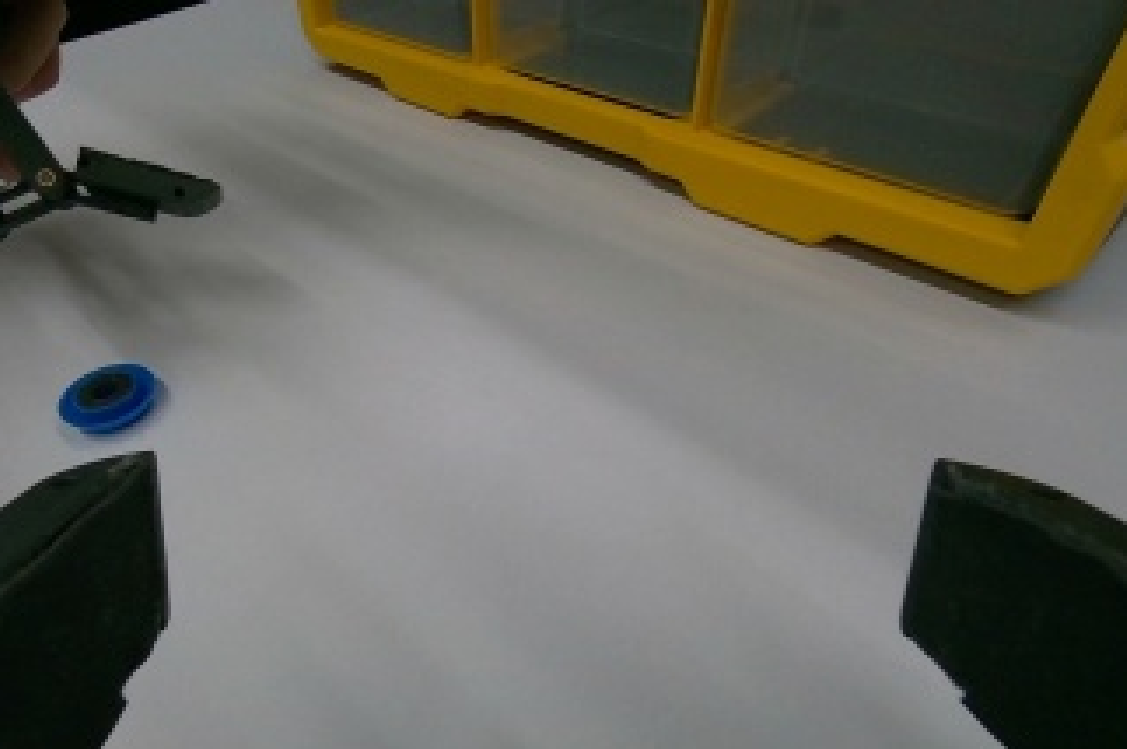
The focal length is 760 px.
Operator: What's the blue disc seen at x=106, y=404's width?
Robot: About 28 mm
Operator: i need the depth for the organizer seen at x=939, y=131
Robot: About 238 mm
